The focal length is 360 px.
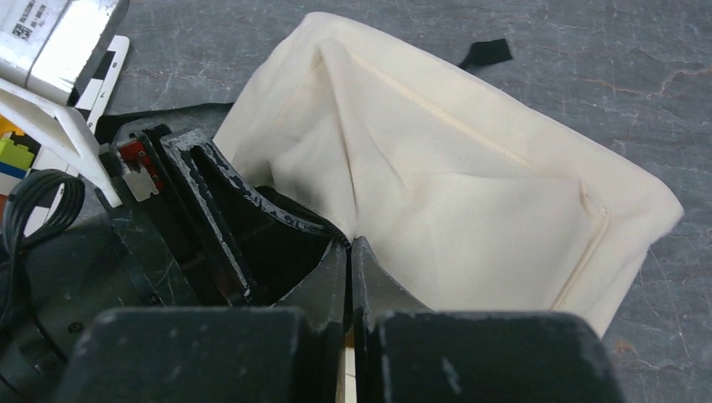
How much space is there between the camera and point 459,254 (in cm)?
24.8

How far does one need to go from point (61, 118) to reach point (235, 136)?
0.501ft

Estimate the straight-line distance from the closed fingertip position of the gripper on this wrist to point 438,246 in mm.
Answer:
115

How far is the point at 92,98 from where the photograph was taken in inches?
15.33

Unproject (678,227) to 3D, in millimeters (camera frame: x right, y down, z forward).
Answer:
(312, 23, 345)

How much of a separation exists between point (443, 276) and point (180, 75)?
1.149 feet

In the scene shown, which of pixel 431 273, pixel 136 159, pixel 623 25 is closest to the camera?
pixel 136 159

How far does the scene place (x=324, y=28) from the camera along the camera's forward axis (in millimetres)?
283

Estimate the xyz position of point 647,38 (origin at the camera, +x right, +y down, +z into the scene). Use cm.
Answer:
(32.6, -18.3, 39.9)

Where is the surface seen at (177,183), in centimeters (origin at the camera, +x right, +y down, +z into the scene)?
(-5.8, -0.6, 11.8)

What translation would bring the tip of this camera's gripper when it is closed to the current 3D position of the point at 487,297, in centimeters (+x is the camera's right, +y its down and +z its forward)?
(9.2, 4.7, 9.5)

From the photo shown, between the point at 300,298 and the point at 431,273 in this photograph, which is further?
the point at 431,273

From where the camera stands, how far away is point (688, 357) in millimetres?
317

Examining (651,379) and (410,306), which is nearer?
(410,306)

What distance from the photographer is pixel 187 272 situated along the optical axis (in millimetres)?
128

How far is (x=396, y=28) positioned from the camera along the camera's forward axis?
16.01 inches

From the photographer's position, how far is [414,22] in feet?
1.341

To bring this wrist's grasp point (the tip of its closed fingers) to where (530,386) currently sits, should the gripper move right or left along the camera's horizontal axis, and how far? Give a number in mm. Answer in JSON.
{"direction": "right", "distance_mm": 16}

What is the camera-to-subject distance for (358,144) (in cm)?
25.8

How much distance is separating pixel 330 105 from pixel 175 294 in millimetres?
183

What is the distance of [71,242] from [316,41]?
0.216m

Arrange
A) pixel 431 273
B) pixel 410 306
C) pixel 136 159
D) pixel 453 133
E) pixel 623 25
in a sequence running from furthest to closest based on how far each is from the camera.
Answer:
pixel 623 25
pixel 453 133
pixel 431 273
pixel 136 159
pixel 410 306

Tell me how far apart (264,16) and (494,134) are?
299 millimetres

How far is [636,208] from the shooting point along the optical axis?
255 mm

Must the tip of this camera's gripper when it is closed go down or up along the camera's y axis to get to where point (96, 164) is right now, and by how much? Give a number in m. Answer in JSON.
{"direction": "up", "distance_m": 0.029}

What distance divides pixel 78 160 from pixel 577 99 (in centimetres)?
43.1
